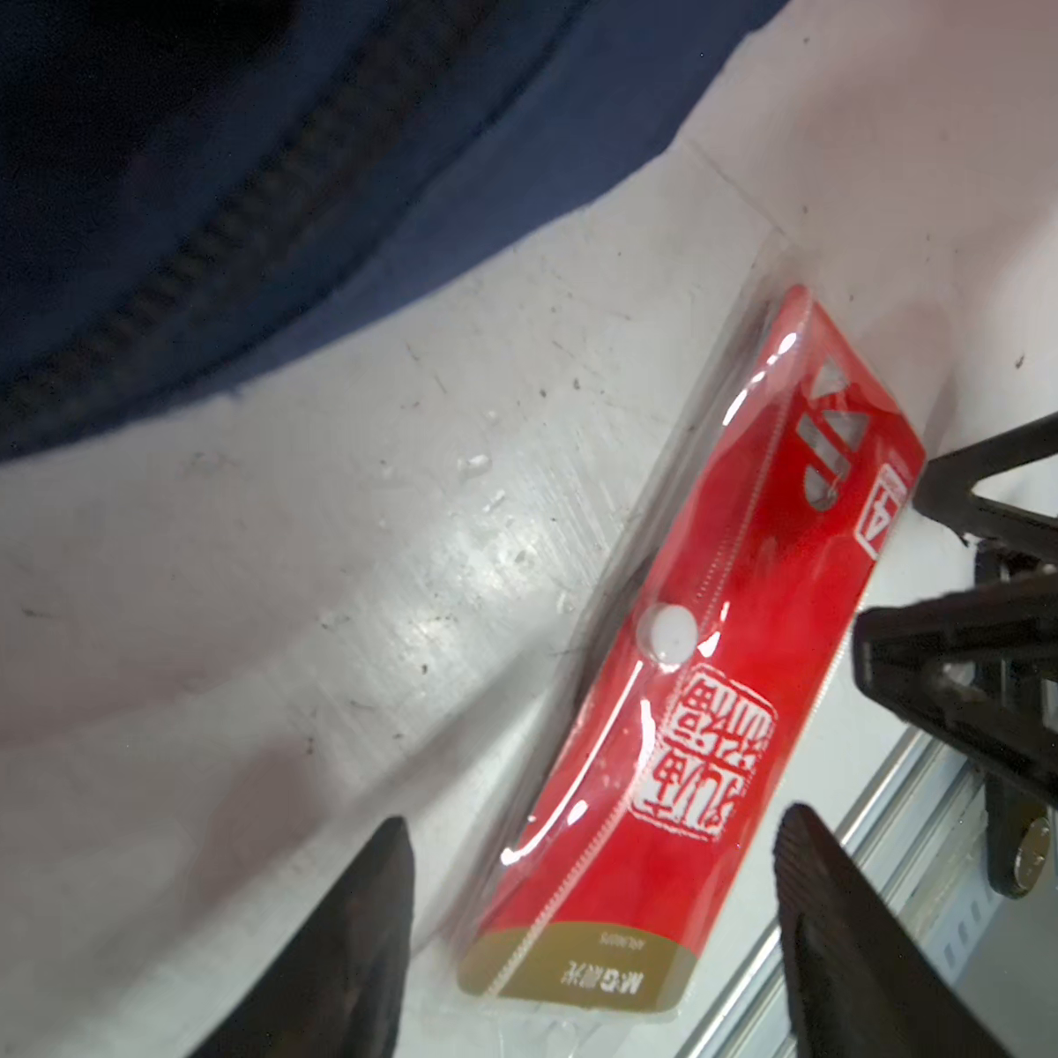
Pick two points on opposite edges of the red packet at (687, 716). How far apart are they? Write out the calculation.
Real size: about 16.1 cm
Edge pixels: (555, 1002), (855, 355)
Apparent size = sqrt((855 - 555)^2 + (1002 - 355)^2) = 713 px
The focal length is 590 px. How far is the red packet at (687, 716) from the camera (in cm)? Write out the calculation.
Depth = focal length * real size / apparent size = 590 * 16.1 / 713 = 13.3 cm
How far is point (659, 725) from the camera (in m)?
0.132
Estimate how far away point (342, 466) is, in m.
0.096
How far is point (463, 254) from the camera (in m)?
0.100
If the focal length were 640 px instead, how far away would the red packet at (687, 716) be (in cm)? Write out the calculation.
Depth = focal length * real size / apparent size = 640 * 16.1 / 713 = 14.5 cm
